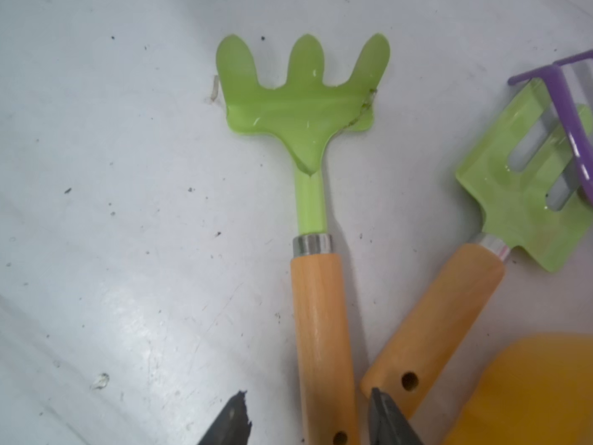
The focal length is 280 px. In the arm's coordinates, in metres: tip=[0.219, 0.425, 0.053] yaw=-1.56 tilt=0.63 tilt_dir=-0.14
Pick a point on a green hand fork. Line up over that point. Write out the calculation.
Green hand fork: at (303, 110)
Where the gripper would land: (309, 394)
Error right in the image ≈ -0.004 m
Error up in the image ≈ 0.117 m
Image right, in the arm's axes = (cos(yaw), sin(yaw)) = (cos(-1.56), sin(-1.56)) = (0.011, -1.000)
Image up, in the arm's axes = (-sin(yaw), cos(yaw)) = (1.000, 0.011)
Move = error right × image right + error up × image up = -0.004 × (0.011, -1.000) + 0.117 × (1.000, 0.011) = (0.117, 0.005) m
New position = tip + move = (0.219, 0.425) + (0.117, 0.005) = (0.336, 0.430) m
Length of the move = √(0.117² + 0.005²) = 0.117 m
Lined up before moving (within 0.02 m)? 0.117 ≥ 0.02, so no
